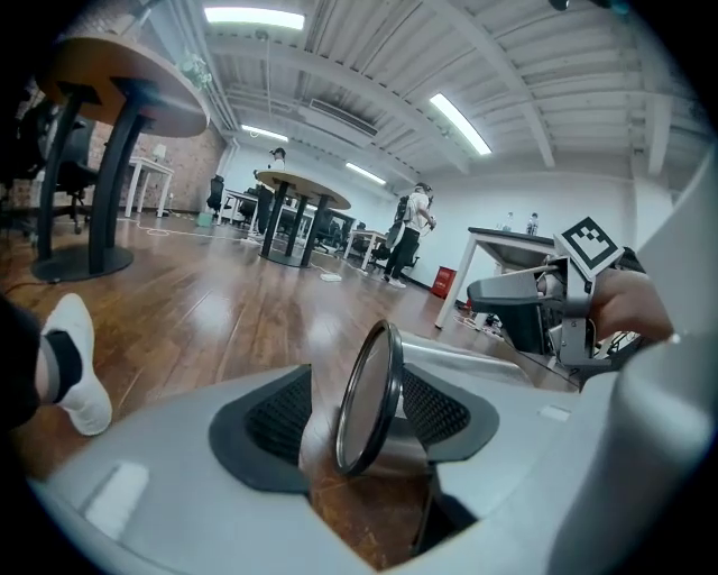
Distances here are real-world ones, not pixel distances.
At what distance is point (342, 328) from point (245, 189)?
5377mm

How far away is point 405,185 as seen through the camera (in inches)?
193.04

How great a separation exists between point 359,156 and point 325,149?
102.2 cm

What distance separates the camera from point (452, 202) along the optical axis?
325.8cm

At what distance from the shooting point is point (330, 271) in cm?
189.4

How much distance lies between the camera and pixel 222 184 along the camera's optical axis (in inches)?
125.69

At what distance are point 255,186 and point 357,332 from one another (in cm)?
536.0

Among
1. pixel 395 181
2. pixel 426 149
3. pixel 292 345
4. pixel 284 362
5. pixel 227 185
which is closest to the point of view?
pixel 284 362

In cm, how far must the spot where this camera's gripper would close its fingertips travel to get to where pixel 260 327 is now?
52.0

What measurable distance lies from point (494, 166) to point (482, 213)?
3.373 feet

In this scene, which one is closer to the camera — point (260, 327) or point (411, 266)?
point (260, 327)

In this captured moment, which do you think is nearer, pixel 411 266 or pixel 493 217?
pixel 493 217

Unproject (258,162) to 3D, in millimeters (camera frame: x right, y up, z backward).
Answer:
(-2835, 3464, -3807)

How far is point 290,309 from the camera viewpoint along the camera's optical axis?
697mm

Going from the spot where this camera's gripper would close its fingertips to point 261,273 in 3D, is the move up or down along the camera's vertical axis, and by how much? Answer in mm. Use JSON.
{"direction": "up", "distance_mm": 117}

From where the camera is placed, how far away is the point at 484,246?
1.085 m

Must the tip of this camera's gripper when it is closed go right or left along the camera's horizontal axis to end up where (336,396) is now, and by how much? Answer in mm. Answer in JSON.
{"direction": "left", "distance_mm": 59}

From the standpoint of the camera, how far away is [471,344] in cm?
101.9

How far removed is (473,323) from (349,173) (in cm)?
515.4

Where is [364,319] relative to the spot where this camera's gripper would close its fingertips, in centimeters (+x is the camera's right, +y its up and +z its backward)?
(2.4, -13.6, -75.9)

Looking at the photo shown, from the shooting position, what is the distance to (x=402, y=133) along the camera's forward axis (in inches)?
109.23

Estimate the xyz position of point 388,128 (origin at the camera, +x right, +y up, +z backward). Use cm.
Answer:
(64.1, 322.3, -275.8)

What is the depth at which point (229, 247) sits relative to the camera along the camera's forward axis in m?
1.350

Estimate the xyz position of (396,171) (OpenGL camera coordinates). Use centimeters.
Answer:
(102.9, 298.8, -396.4)

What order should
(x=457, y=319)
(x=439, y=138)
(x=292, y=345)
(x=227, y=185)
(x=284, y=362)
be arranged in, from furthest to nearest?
(x=227, y=185) → (x=439, y=138) → (x=457, y=319) → (x=292, y=345) → (x=284, y=362)

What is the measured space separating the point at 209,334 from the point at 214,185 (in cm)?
473.3

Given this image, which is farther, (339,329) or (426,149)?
(426,149)
